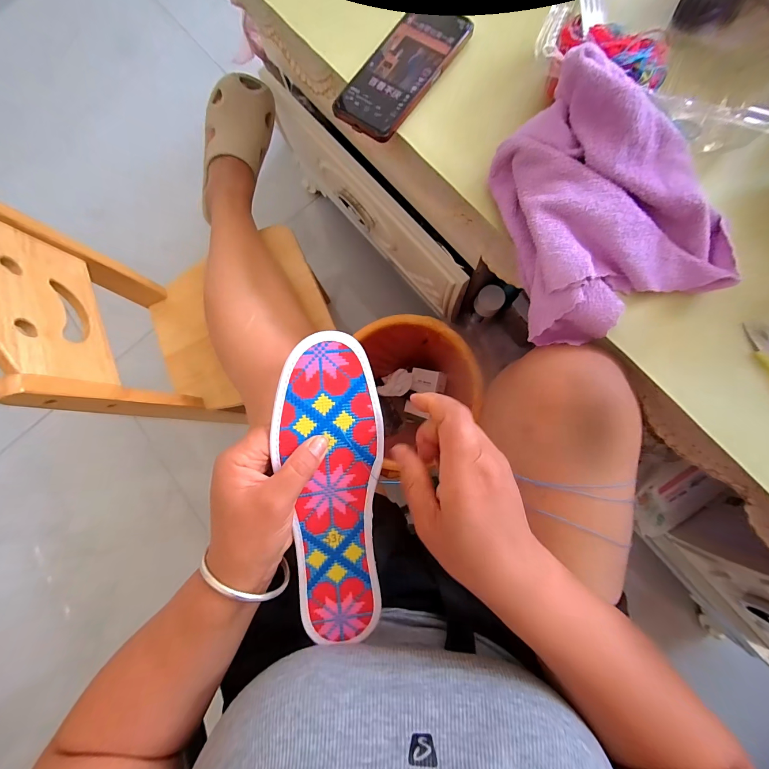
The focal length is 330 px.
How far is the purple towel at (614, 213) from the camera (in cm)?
29.4
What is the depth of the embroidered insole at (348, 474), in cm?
25.9
